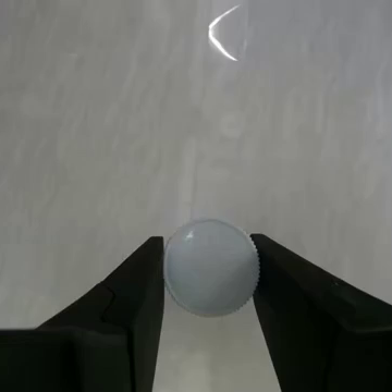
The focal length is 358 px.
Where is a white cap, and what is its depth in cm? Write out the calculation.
Position in the image: (209, 267)
Edges: (211, 219), (211, 317)
Apparent size = 317 − 219 = 98 px
Actual size ≈ 2.4 cm
Depth = focal length × actual size / apparent size = 358 × 2.4 / 98 = 8.8 cm
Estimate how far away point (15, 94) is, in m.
0.19
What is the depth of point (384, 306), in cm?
6.4
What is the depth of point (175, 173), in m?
0.17
